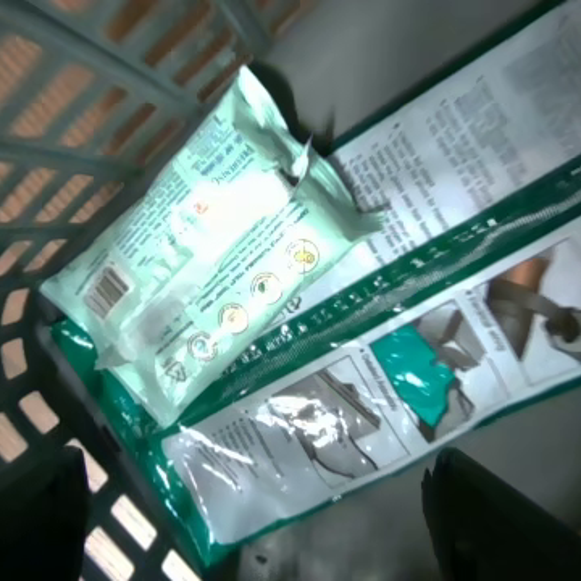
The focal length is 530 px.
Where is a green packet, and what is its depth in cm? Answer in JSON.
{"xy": [242, 223], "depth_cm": 20.3}
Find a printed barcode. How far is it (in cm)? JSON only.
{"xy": [110, 289], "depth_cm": 22.5}
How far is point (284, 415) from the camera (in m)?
0.23
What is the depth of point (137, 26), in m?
0.14
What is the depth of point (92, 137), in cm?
16.8
